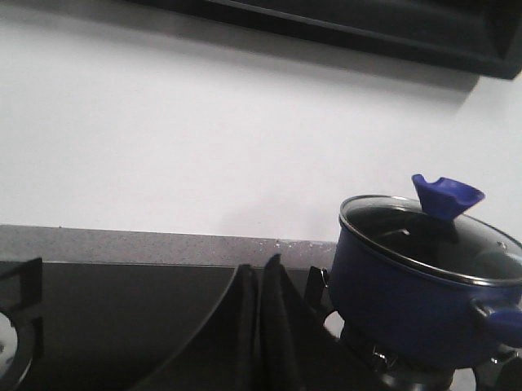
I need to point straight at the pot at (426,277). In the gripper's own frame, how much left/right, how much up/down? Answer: Right 0.123 metres, then down 0.099 metres.
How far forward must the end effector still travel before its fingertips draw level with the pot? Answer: 0.153 metres.
